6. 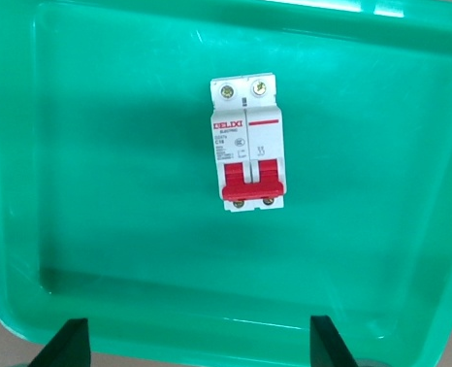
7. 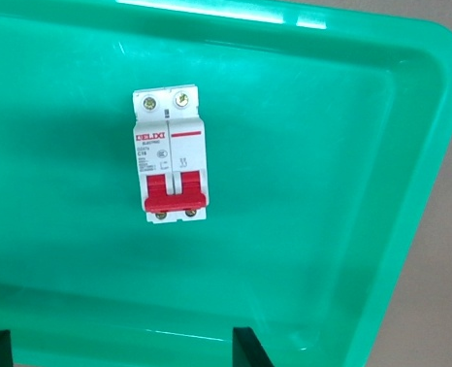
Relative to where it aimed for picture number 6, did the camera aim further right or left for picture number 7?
right

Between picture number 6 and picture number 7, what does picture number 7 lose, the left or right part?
left

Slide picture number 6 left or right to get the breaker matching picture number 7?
left

